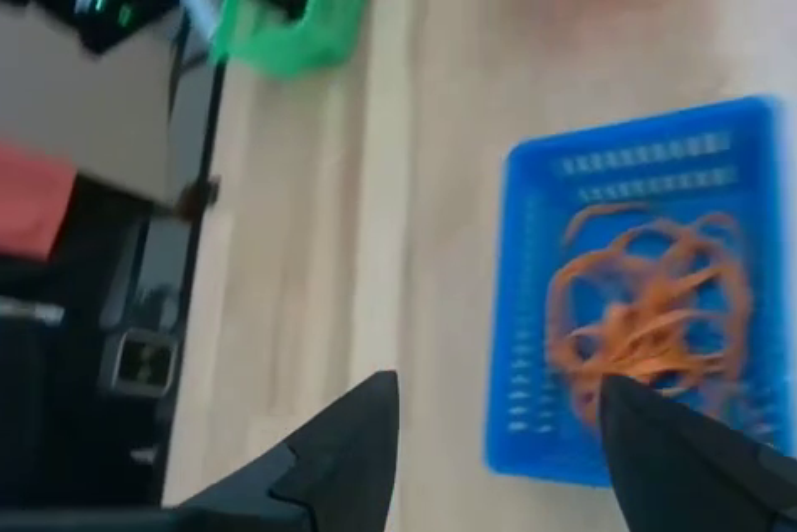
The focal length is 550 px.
With the blue basket seen at (685,160) as the reference, is the green basket seen at (304,44) to its left or right in the image?
(a) left (b) right
a

Compared with the green basket seen at (304,44), is the blue basket seen at (685,160) closer to the camera or farther from it?
(a) closer (b) farther
a

To reach the green basket seen at (304,44) in this image, which way should the blue basket seen at (685,160) go vertically?
(a) down (b) up
b

